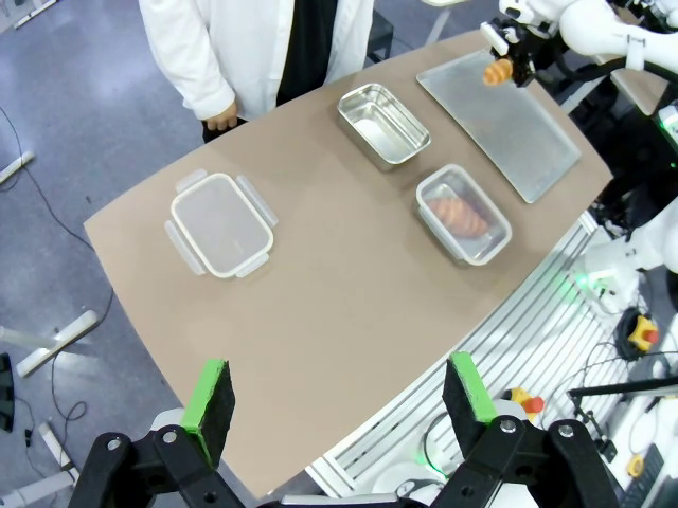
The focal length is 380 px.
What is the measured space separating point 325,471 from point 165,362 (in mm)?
385

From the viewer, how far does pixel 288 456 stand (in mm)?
575

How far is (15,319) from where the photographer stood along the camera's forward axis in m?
1.295

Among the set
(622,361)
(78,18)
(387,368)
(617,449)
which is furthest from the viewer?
(78,18)

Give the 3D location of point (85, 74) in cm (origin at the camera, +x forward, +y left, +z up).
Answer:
(170.2, 147.0, 107.4)

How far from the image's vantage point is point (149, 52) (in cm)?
180.6

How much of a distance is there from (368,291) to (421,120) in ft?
1.373

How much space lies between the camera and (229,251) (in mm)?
655

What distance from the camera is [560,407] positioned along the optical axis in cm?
82.0

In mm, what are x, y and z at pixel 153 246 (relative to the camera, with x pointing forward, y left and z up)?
(637, 334, 25)

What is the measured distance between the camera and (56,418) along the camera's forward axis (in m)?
1.229

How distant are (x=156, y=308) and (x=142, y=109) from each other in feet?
5.064

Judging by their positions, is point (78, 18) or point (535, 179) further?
point (78, 18)

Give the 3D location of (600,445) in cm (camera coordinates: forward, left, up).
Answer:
(75.9, -68.4, -48.6)

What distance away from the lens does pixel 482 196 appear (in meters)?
0.716

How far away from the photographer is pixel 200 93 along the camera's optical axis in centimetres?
66.1

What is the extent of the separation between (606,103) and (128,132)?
265.5 centimetres

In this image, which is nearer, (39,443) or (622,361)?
(622,361)

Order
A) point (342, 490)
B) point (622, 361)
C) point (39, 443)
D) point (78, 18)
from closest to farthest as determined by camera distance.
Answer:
point (342, 490) → point (622, 361) → point (39, 443) → point (78, 18)

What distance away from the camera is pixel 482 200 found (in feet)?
2.360

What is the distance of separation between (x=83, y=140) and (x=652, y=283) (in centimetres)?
253.1

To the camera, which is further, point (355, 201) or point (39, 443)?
point (39, 443)

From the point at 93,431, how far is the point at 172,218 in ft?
3.982
